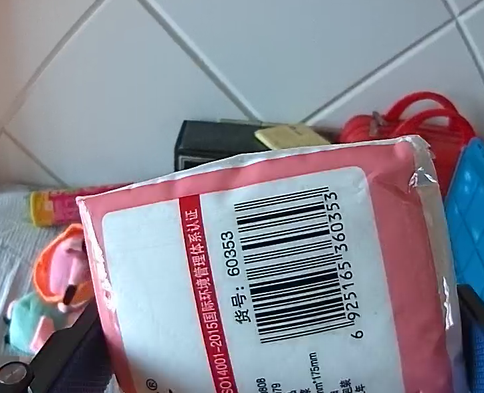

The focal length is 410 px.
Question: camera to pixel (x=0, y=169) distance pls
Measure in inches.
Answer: 33.6 inches

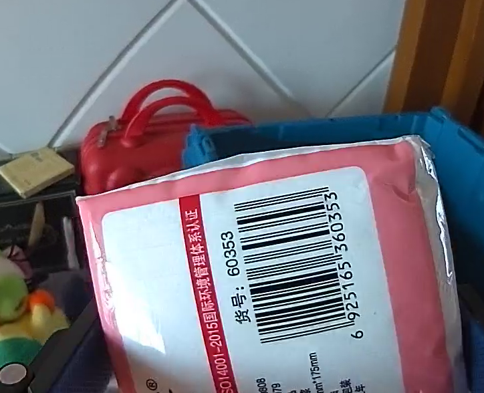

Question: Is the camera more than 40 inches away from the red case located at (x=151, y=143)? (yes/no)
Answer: No

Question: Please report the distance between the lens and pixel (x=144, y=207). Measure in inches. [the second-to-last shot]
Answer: 3.6 inches

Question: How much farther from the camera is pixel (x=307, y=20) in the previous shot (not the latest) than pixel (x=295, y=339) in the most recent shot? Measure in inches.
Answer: 22.6 inches

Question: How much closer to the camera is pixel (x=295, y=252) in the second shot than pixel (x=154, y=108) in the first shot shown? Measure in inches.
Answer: 26.7 inches

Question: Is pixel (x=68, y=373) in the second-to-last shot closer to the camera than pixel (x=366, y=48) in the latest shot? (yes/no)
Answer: Yes

